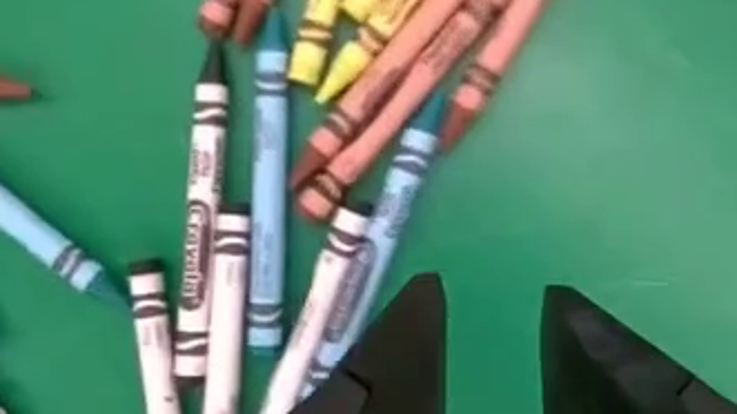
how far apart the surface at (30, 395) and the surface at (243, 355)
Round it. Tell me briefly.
Estimated: 6 cm.
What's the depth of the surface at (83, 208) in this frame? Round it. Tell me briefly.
About 22 cm from the camera.
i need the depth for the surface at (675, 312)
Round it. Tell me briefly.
Approximately 21 cm.
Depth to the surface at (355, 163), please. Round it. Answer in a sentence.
The depth is 21 cm.
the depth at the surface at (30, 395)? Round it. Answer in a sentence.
The surface at (30, 395) sits about 22 cm away.
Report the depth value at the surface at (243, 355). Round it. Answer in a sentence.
Its depth is about 22 cm.
